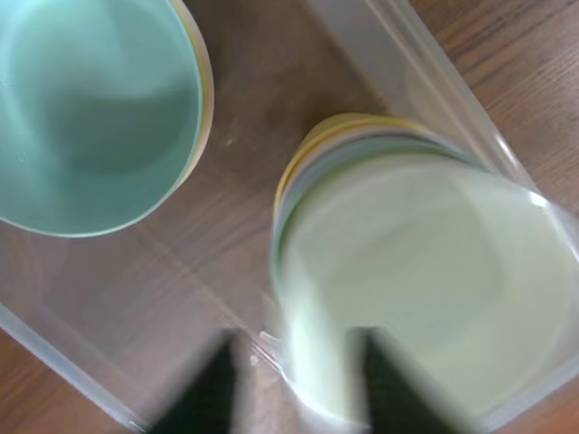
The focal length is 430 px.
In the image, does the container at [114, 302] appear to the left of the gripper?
yes
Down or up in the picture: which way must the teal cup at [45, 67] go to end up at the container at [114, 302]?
down
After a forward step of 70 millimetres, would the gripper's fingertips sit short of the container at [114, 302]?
yes
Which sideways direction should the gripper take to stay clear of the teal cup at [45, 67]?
right
